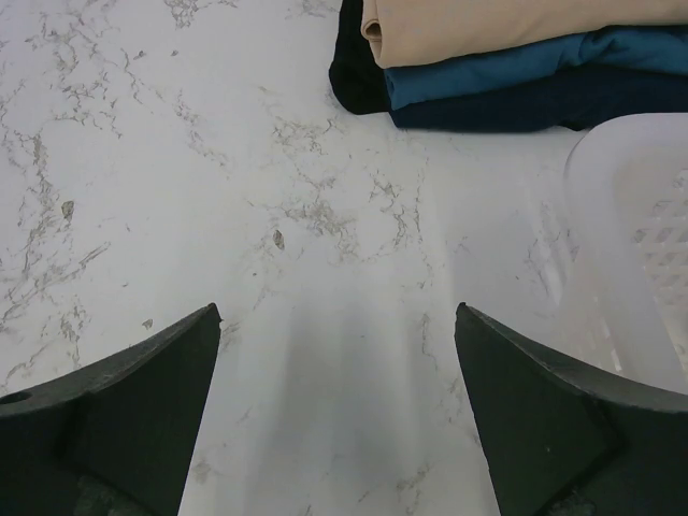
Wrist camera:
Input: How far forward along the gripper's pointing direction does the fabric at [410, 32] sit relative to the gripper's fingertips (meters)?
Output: 0.164 meters forward.
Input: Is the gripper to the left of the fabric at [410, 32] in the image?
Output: Yes
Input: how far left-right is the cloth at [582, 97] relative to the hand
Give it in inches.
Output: That's 6.1 inches to the right.
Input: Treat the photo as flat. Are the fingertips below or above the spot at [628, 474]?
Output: In the photo, the fingertips are above the spot at [628, 474].
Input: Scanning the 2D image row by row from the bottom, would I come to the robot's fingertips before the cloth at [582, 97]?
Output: Yes.
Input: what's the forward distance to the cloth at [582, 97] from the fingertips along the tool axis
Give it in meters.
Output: 0.165 meters from the fingertips.
